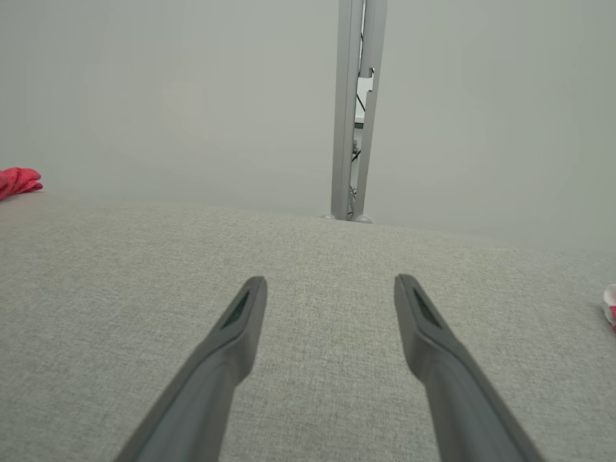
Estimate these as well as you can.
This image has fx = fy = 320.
(1) Depth estimate for the spot at pixel (533, 348), please.
Solution: I'd say 176 millimetres.
(2) Give an estimate of the distance between the spot at pixel (450, 432) and the spot at pixel (337, 25).
Solution: I'd say 576 millimetres.
(3) Which would the camera see as farther away: the spot at pixel (523, 239) or the spot at pixel (365, 336)?
Solution: I think the spot at pixel (523, 239).
(4) Camera distance of the spot at pixel (337, 25)?
Solution: Looks like 510 millimetres.
